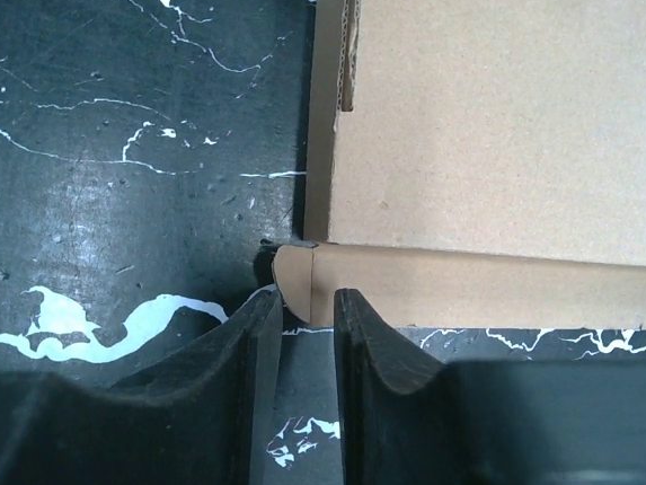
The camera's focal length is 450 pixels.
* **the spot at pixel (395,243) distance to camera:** 147 mm.
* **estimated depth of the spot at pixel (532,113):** 156 mm.
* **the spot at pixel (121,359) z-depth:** 148 mm.
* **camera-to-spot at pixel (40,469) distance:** 32 mm.
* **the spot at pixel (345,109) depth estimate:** 141 mm.
